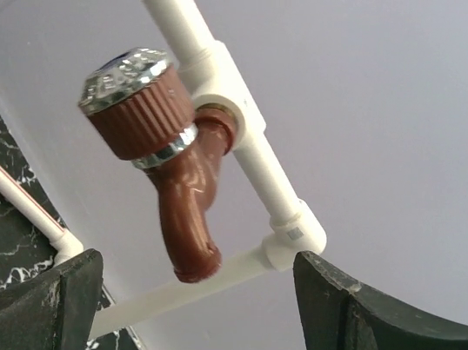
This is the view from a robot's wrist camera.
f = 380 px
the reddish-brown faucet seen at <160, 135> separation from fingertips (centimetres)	5
